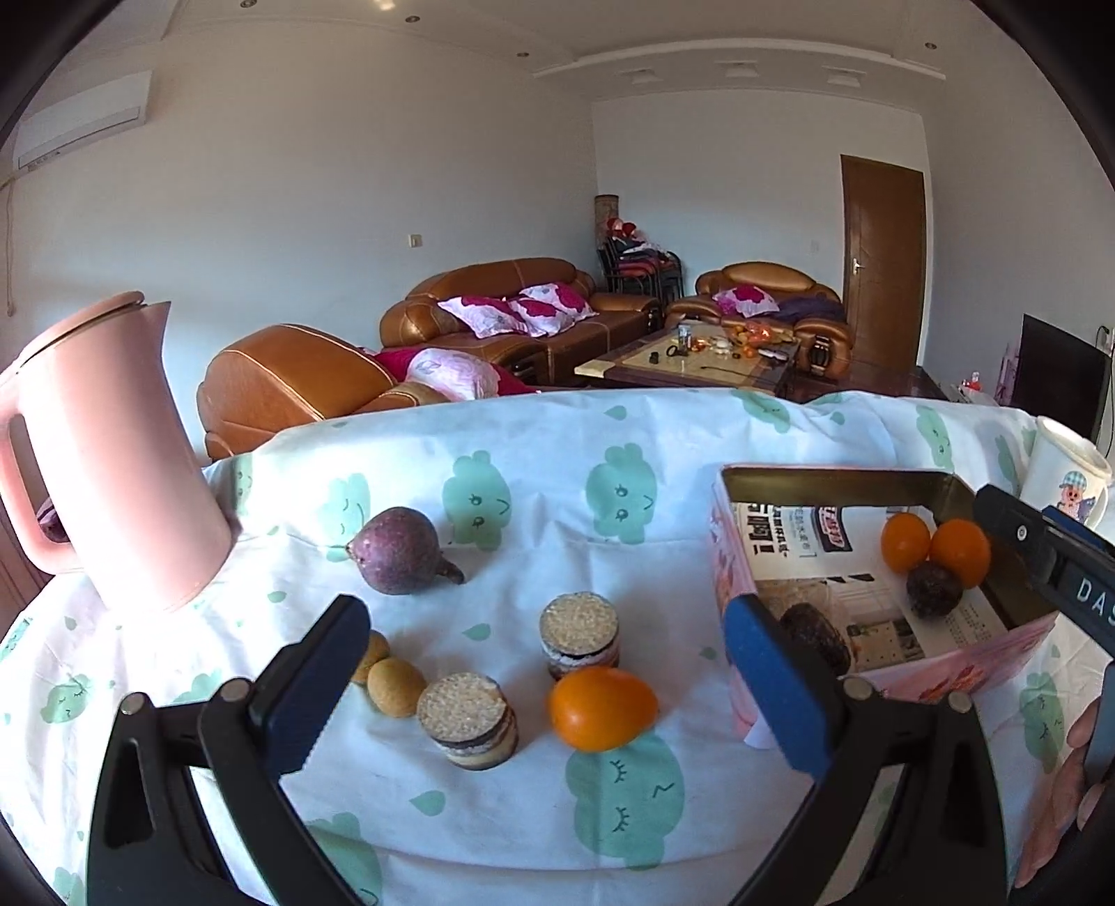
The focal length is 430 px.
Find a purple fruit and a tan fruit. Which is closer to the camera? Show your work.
Purple fruit: pixel (396, 552), depth ≈ 20.4 cm
Tan fruit: pixel (396, 684), depth ≈ 15.4 cm
Depths: 15.4 < 20.4
Closer: tan fruit
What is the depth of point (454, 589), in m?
0.230
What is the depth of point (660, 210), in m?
3.641
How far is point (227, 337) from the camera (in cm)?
160.7
